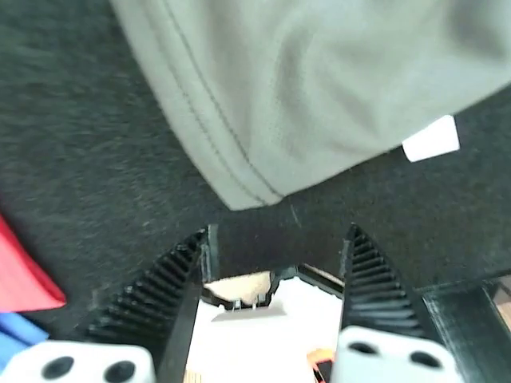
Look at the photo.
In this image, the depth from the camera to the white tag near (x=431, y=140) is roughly 137 mm.
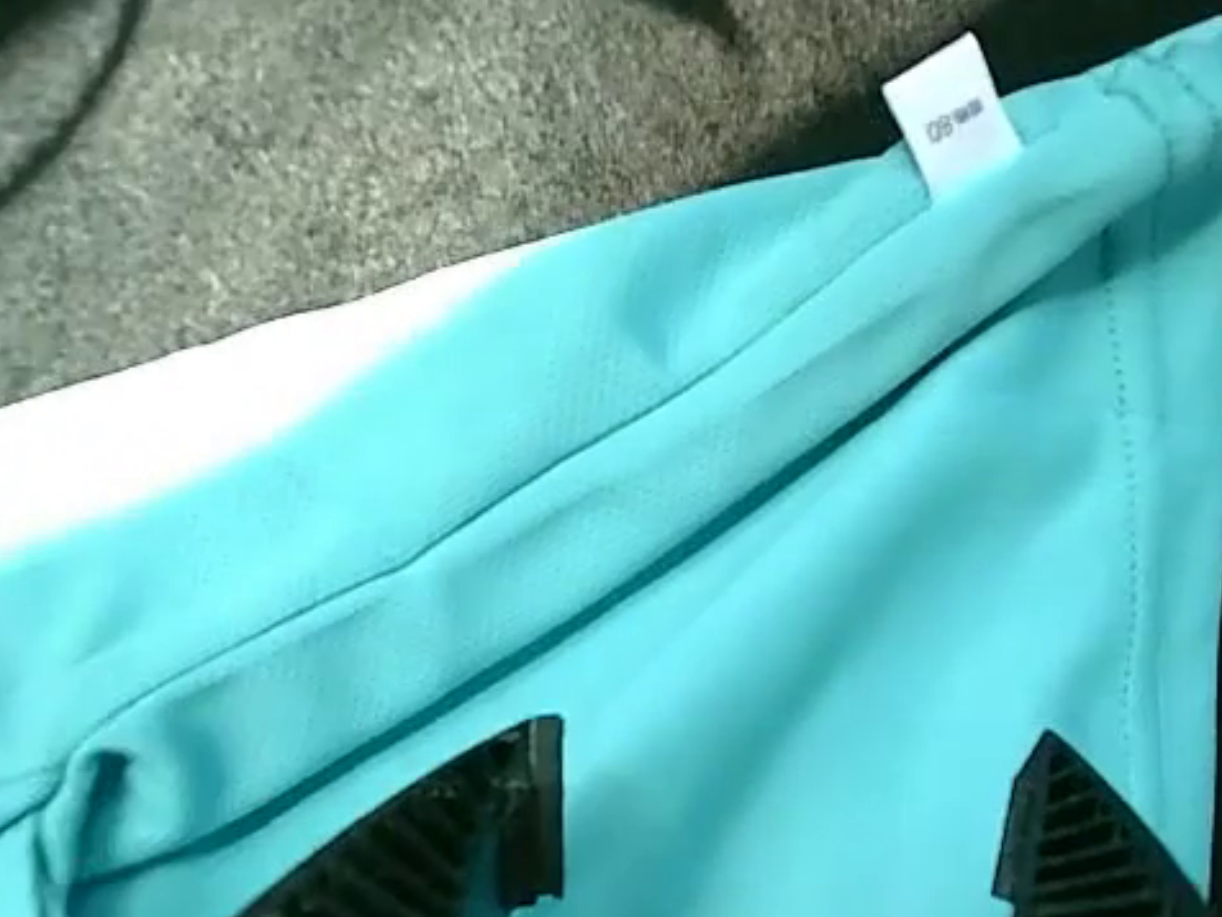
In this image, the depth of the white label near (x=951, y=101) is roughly 156 mm.
